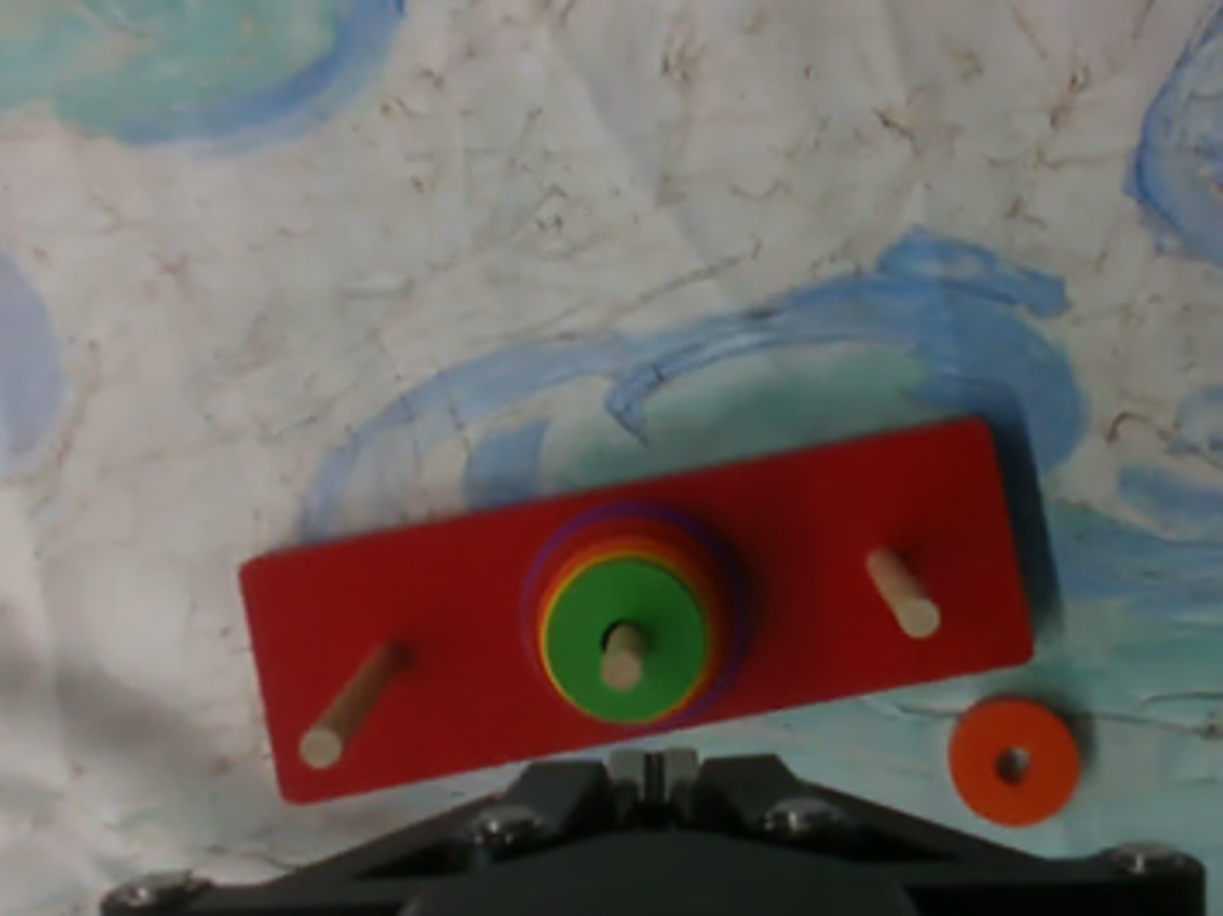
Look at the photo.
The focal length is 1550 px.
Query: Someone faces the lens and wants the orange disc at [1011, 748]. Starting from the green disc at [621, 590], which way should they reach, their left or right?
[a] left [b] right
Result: a
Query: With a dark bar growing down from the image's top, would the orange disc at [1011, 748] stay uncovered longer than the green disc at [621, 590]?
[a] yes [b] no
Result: a
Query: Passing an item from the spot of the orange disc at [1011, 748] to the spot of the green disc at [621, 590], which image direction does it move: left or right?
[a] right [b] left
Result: b
